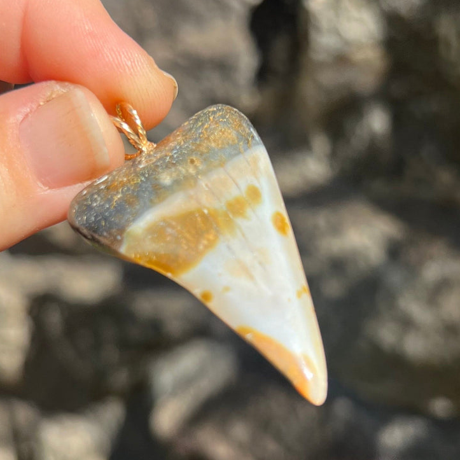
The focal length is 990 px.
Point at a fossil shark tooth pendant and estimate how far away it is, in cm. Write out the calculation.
Location: (213, 232)
Edge pixels: (116, 118), (326, 396)
Size in the image = sqrt((326 - 116)**2 + (396 - 118)**2) = 348 px
Actual size ~ 4.9 cm
Depth = focal length * actual size / size in the image = 990 * 4.9 / 348 = 13.9 cm
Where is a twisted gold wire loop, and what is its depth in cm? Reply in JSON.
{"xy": [132, 129], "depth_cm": 16.2}
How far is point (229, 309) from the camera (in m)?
0.14
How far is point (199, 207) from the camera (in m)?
0.14
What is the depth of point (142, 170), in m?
0.14
